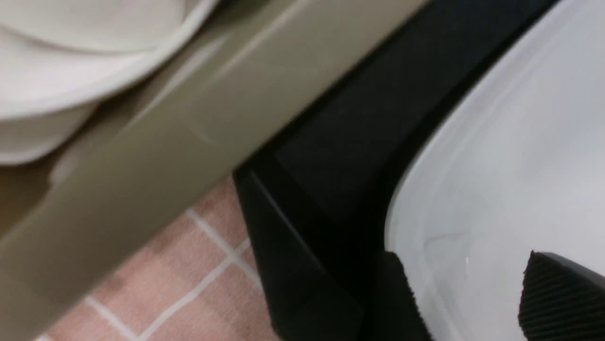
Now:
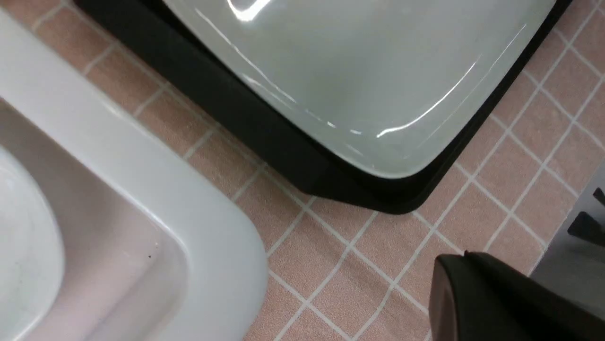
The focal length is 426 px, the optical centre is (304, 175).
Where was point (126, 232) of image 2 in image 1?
out of view
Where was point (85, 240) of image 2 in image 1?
out of view
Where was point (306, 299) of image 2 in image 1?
out of view
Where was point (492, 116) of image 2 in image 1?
out of view
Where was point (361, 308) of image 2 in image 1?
out of view
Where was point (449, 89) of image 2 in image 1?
out of view
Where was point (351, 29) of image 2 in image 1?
out of view
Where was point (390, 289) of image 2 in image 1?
out of view
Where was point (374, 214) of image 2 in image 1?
out of view
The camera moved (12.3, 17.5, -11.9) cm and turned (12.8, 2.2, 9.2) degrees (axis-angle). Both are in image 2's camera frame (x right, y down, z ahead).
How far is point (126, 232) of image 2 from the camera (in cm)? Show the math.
Same point in image 1: out of view, so can't triangulate
Depth ≈ 25.1 cm
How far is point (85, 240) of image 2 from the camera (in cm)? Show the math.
Same point in image 1: out of view, so can't triangulate
Depth ≈ 24.6 cm
